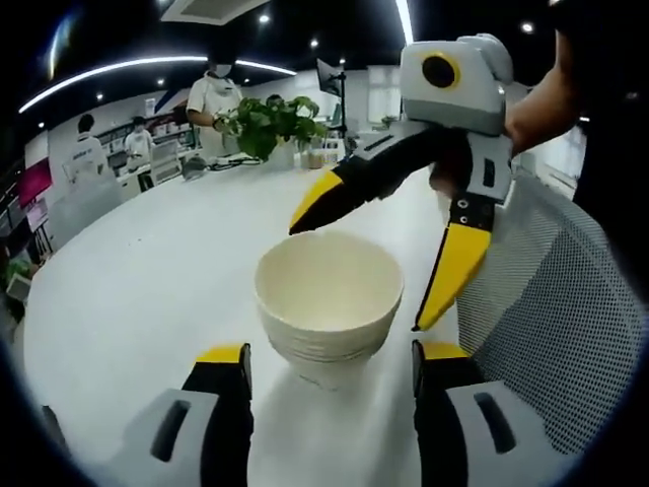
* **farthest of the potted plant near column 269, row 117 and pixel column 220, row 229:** The potted plant near column 269, row 117
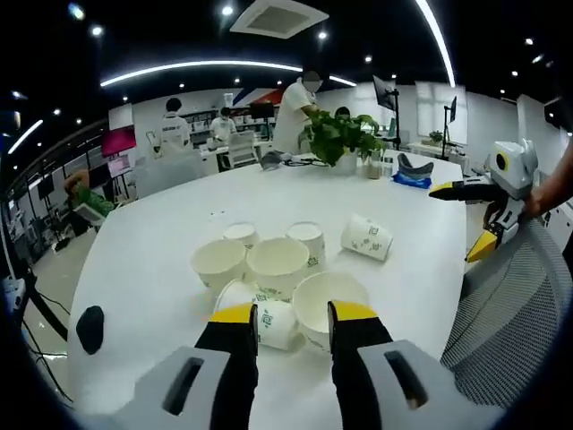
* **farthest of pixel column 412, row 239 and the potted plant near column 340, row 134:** The potted plant near column 340, row 134
